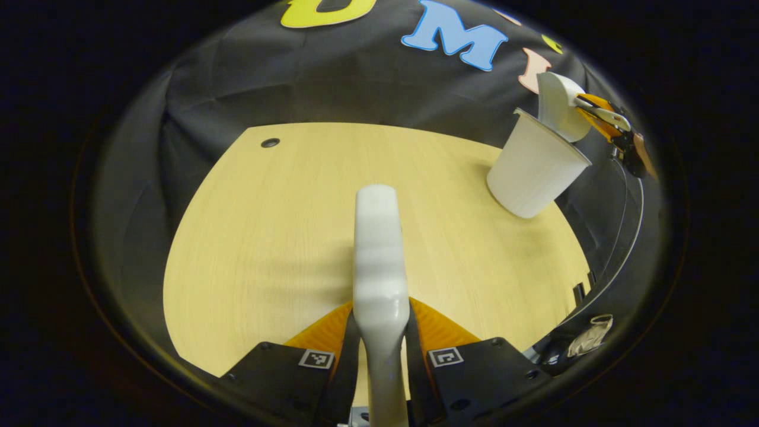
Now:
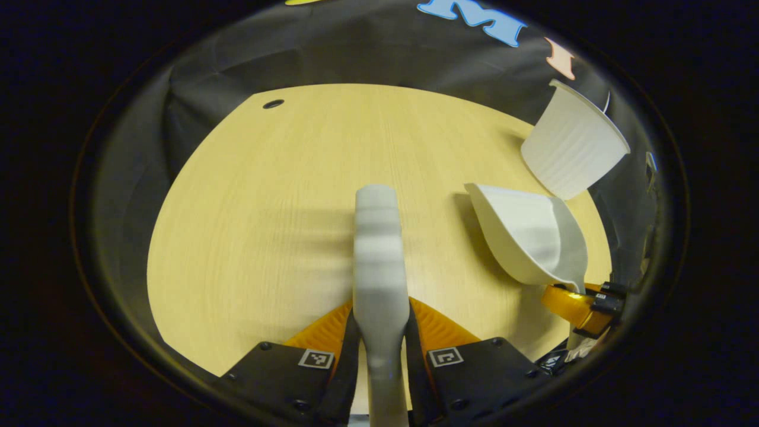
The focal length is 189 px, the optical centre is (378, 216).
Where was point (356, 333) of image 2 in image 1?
on the gripper
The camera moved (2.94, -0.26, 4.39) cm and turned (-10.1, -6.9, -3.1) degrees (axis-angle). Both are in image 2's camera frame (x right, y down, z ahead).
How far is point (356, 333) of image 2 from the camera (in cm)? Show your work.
Match in image 1: it moves with the camera, so can't triangulate
Depth ≈ 9.8 cm
